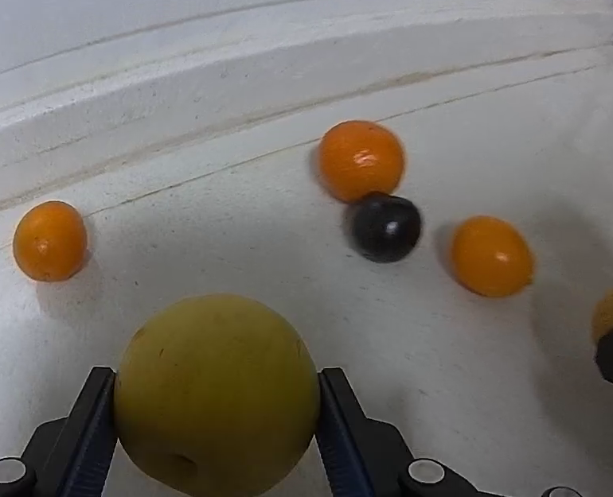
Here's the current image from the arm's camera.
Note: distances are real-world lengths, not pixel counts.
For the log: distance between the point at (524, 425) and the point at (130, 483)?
14.2 cm
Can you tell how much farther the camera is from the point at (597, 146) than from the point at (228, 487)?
19.9 cm
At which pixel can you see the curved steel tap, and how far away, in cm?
There isn't a curved steel tap in this view.
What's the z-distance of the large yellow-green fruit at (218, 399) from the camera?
9.4 cm
